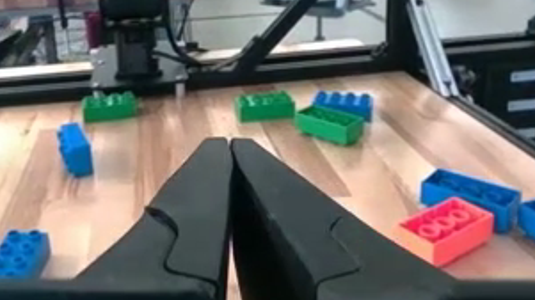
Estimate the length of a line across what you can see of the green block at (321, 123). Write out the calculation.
Physical size ≈ 7.0 cm
Endpoints: (295, 117), (362, 133)
Apparent size = √((362 - 295)² + (133 - 117)²) = 69 px
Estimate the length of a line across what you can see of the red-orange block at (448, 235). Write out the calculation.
Physical size ≈ 3.7 cm
Endpoints: (434, 206), (459, 256)
Apparent size = √((459 - 434)² + (256 - 206)²) = 56 px
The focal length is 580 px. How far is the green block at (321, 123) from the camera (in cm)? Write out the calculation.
Distance from the camera = focal length × physical size / apparent size = 580 × 7.0 / 69 = 58.8 cm
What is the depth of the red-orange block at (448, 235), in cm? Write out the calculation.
Distance from the camera = focal length × physical size / apparent size = 580 × 3.7 / 56 = 38.3 cm
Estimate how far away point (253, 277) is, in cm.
8.7
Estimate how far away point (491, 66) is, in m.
0.778
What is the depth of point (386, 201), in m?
0.463
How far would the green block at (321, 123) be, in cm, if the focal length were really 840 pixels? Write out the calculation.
Distance from the camera = focal length × physical size / apparent size = 840 × 7.0 / 69 = 85.2 cm
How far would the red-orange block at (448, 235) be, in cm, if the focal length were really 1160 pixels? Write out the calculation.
Distance from the camera = focal length × physical size / apparent size = 1160 × 3.7 / 56 = 76.6 cm
